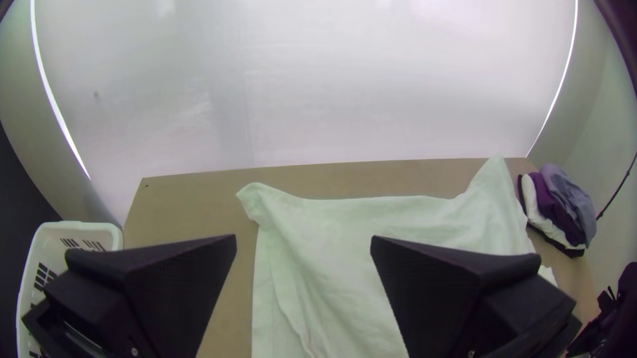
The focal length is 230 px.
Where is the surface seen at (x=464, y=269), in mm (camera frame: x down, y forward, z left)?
(23, 47, -44)

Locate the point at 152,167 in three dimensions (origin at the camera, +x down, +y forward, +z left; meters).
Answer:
(-0.045, 0.545, 0.420)

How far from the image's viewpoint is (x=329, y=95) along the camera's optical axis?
47.5 centimetres

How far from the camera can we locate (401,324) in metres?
0.07

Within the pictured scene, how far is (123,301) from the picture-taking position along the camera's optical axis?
0.04 m

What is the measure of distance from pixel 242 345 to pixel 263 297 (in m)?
0.07

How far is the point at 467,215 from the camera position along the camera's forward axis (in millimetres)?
376

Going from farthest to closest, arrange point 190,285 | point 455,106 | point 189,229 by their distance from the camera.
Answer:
point 455,106, point 189,229, point 190,285

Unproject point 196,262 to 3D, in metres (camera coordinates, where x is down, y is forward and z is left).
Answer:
(0.027, 0.070, 0.037)

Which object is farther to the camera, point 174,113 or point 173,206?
point 174,113

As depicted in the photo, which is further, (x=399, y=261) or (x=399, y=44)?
(x=399, y=44)

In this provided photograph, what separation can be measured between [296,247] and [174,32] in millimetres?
459

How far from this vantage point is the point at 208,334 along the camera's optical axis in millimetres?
233

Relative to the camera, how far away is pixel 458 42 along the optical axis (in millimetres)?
383

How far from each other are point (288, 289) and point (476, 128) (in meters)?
0.72

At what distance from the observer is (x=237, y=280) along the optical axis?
11.47 inches

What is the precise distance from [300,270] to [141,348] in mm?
286

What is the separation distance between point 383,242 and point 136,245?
15.65 inches

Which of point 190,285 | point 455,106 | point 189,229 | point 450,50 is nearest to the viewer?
point 190,285

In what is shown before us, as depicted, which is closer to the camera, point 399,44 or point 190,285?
point 190,285

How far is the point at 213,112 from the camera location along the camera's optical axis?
46.7 centimetres

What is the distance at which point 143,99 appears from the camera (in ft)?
1.34
